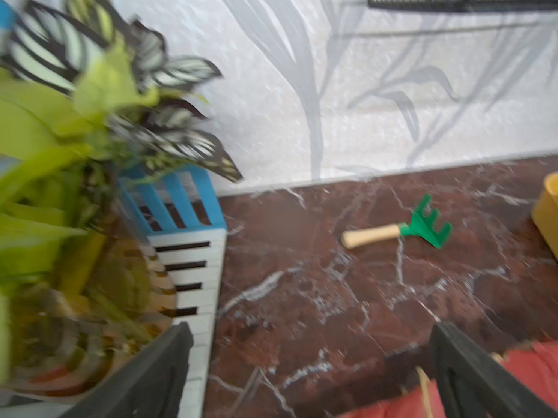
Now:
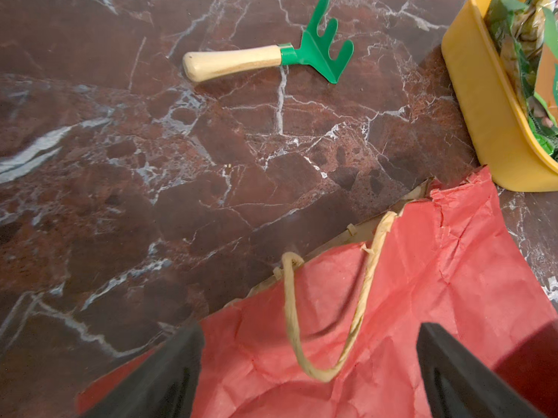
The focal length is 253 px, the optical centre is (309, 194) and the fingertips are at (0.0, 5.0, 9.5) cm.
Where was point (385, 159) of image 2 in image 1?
[491, 311]
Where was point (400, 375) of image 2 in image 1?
out of view
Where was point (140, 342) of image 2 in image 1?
out of view
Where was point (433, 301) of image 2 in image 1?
out of view
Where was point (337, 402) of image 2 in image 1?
out of view
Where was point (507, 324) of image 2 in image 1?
out of view
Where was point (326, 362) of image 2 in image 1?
out of view
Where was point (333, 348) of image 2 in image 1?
out of view
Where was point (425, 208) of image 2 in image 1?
[531, 359]
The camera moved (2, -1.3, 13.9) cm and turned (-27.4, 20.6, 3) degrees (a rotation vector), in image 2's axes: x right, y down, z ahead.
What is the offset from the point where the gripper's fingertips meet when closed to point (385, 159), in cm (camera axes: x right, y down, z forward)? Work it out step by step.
In image 1: (491, 311)
Lens distortion: small, but non-square pixels can throw off triangulation
Depth: about 26.0 cm
Right of the camera: about 7.8 cm
Down from the camera: about -3.4 cm
Offset = (right, down, depth) - fingertips = (7.8, -3.4, 26.0) - (0.0, 5.0, 9.5) = (7.8, -8.4, 16.5) cm
Between the fingers? no
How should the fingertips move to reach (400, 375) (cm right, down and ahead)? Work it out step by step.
In image 1: out of view, so can't triangulate
Depth: about 17.5 cm
Right of the camera: about 6.4 cm
Down from the camera: about 11.8 cm
Offset = (right, down, depth) - fingertips = (6.4, 11.8, 17.5) - (0.0, 5.0, 9.5) = (6.4, 6.8, 8.0) cm
Between the fingers? no
